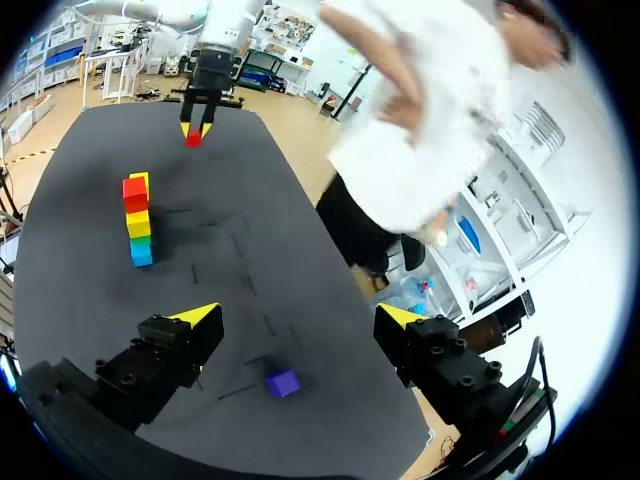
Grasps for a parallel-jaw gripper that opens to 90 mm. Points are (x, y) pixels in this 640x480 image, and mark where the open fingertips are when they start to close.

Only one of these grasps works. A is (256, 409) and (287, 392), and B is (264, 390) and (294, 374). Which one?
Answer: B

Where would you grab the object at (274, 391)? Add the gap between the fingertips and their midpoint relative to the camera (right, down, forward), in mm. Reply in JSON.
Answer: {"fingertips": [[264, 362], [295, 400]], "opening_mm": 73, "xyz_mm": [-36, 204, 235]}

